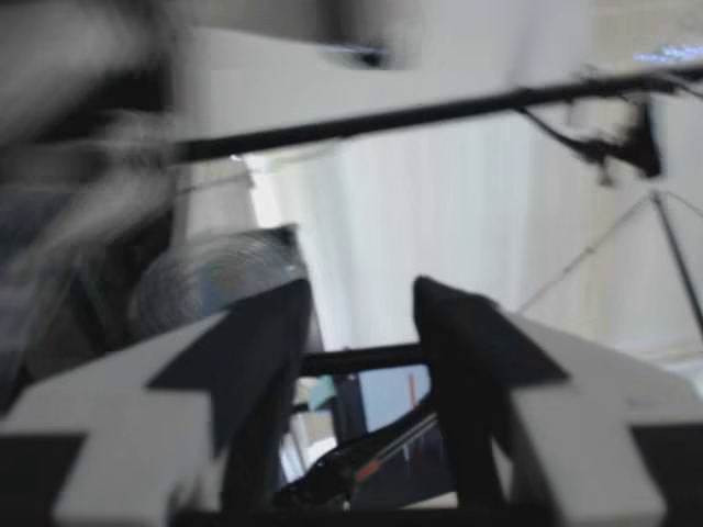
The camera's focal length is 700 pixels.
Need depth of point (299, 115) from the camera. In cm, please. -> Close to 82.7 centimeters.
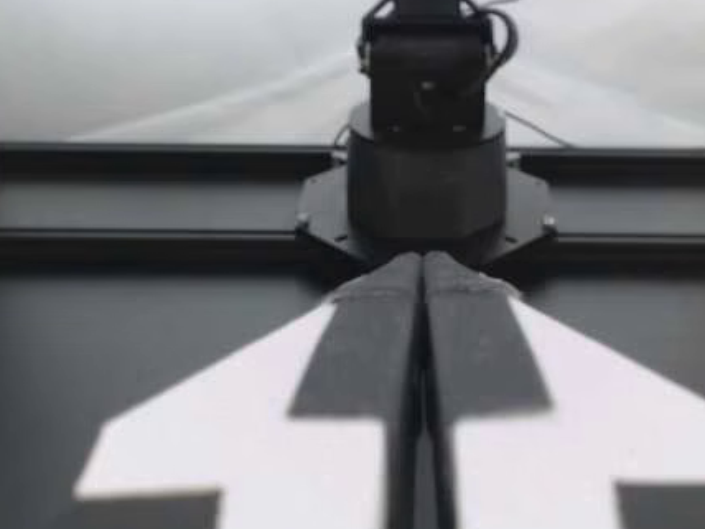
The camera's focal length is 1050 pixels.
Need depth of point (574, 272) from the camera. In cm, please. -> Close to 77.2 centimeters.
